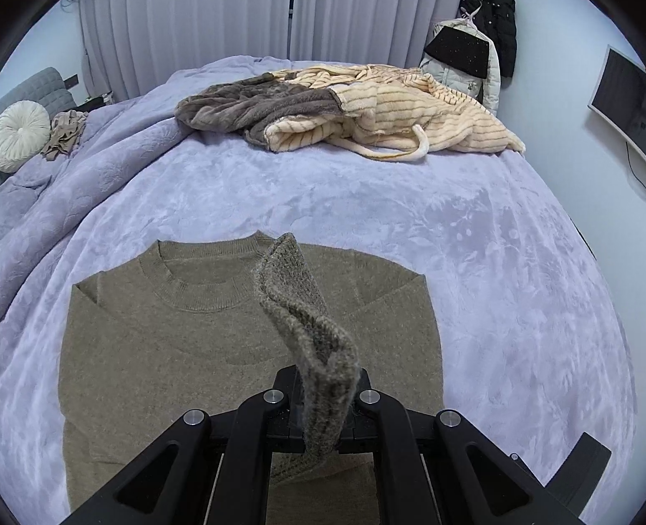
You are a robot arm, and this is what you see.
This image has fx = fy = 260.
1. 50 centimetres — is the olive sweater at 166,349 closer than that to the camera? Yes or no?
yes
2. how much further is point 408,123 than point 388,314 from the cam
Report lengths in cm. Answer in a sentence.
Depth difference is 18.5 centimetres.
3. is the lilac bed blanket at 508,287 closer than 20 centimetres to the camera
Yes or no?
no
4. What's the camera depth reading for point 192,420? Report lengths in cm. Answer in a sentence.
That's 5.8 centimetres.
